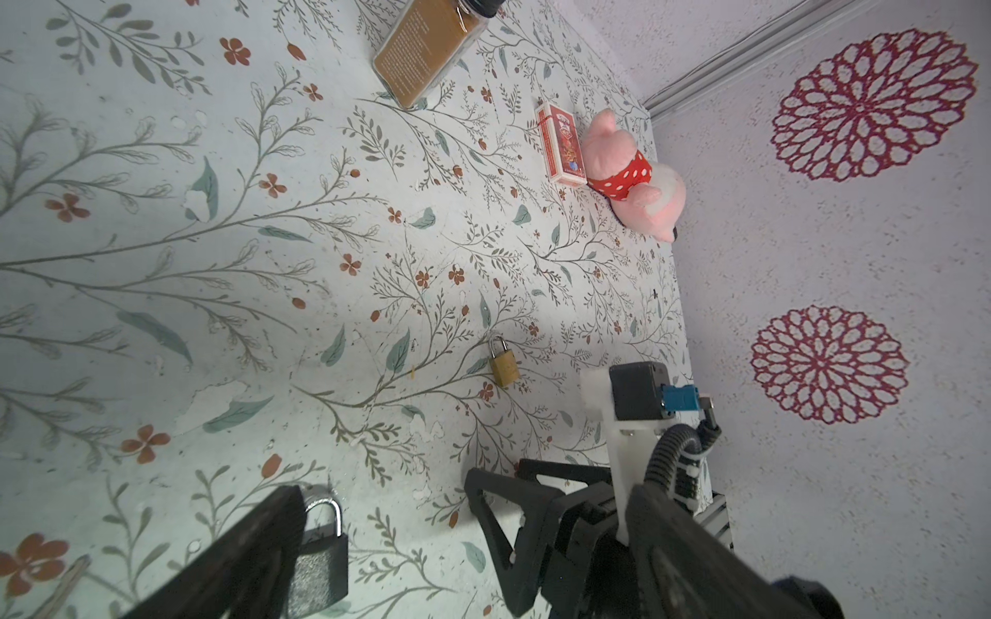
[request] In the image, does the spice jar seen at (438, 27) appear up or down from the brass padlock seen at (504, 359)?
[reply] Up
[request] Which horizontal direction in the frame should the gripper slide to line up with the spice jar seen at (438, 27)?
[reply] Left
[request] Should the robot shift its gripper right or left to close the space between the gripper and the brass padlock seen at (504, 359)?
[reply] Right
